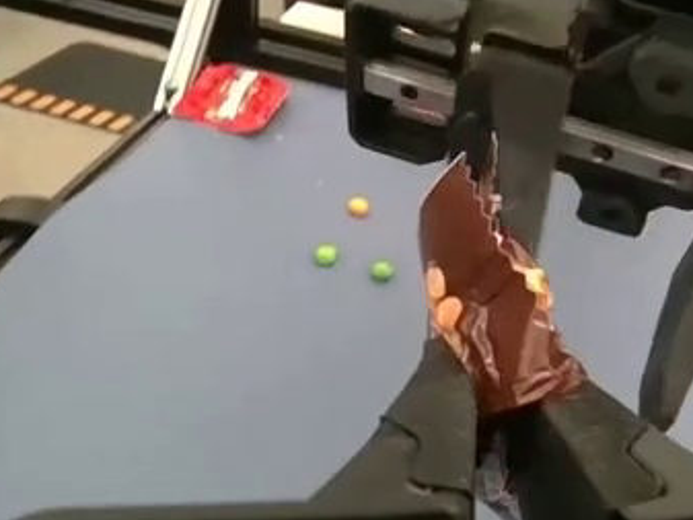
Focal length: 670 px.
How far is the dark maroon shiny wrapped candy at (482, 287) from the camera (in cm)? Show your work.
Actual span ≈ 1.8 cm
Edges: (427, 310), (538, 265)
Span in the image = √((538 − 427)² + (310 − 265)²) = 120 px
Depth = focal length × actual span / span in the image = 670 × 1.8 / 120 = 10.1 cm
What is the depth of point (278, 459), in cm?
30.6
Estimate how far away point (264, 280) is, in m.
0.396
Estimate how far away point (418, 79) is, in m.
0.191
